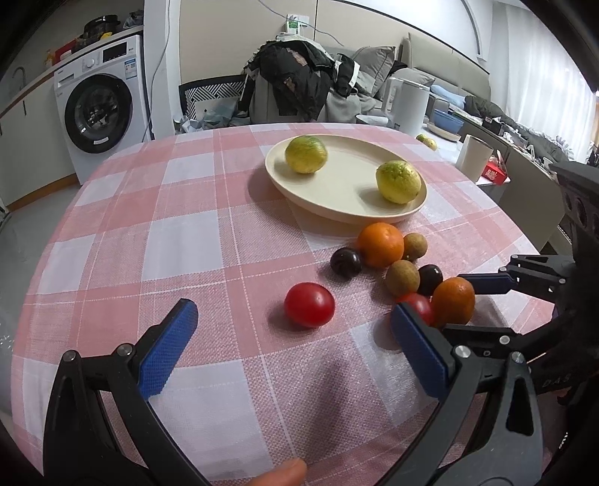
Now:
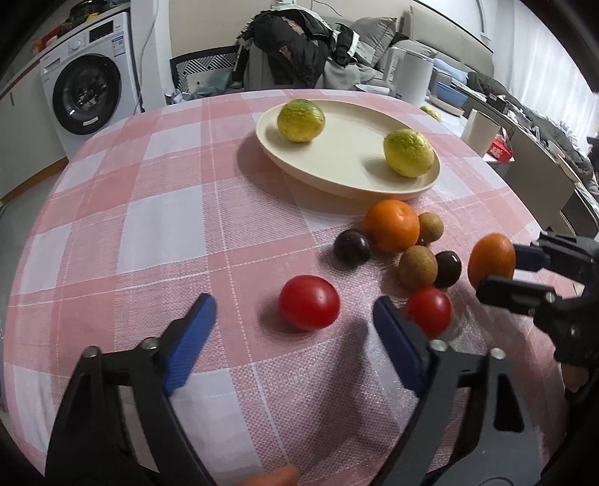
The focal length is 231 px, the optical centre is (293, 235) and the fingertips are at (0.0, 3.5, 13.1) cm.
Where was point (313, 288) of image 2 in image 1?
[313, 292]
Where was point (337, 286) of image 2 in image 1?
[333, 294]
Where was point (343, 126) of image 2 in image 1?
[342, 159]
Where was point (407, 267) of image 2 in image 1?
[392, 278]
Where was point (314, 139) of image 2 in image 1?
[317, 171]
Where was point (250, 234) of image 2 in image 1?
[260, 251]
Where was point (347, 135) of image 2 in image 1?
[345, 166]
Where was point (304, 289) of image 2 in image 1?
[305, 293]
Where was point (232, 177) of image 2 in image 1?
[244, 204]
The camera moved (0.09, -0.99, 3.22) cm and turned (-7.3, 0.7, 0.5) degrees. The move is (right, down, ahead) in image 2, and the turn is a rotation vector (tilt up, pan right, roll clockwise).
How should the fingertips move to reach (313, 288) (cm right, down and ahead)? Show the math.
Match in image 1: (313, 292)
Lens distortion: small
Corrected for the turn = (313, 292) rotated by (7.3, -0.7, -0.5) degrees = (310, 261)
Disparity in y = 261 − 288 = -27 px
Pixels from centre = 261 − 235 = 26 px
Depth = (focal length × move down − pixels from centre × move ahead) / disparity = (231 × (-0.99) − 26 × 3.22) / (-27) = (-228.69 − 83.72) / (-27) = -312.41 / (-27) = 11.6 cm
Right of the camera = (x − centre x) × depth / focal length = (313 − 293) × 11.6 / 231 = 1.0 cm
Down from the camera = (y − centre y) × depth / focal length = (288 − 235) × 11.6 / 231 = 2.7 cm
Offset = (right, down, depth) − fingertips = (1.0, 2.7, 11.6) − (0.0, 3.5, 13.1) = (1.0, -0.8, -1.5) cm
Would the fingertips close on that exact spot? maybe
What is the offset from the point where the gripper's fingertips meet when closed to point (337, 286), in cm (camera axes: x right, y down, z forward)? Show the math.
Match in image 1: (333, 294)
Lens distortion: small
Corrected for the turn = (333, 294) rotated by (7.3, -0.7, -0.5) degrees = (330, 263)
Disparity in y = 263 − 286 = -23 px
Pixels from centre = 263 − 235 = 28 px
Depth = (focal length × move down − pixels from centre × move ahead) / disparity = (231 × (-0.99) − 28 × 3.22) / (-23) = (-228.69 − 90.16) / (-23) = -318.85 / (-23) = 13.9 cm
Right of the camera = (x − centre x) × depth / focal length = (337 − 293) × 13.9 / 231 = 2.6 cm
Down from the camera = (y − centre y) × depth / focal length = (286 − 235) × 13.9 / 231 = 3.1 cm
Offset = (right, down, depth) − fingertips = (2.6, 3.1, 13.9) − (0.0, 3.5, 13.1) = (2.6, -0.4, 0.8) cm
Would the fingertips close on that exact spot? maybe
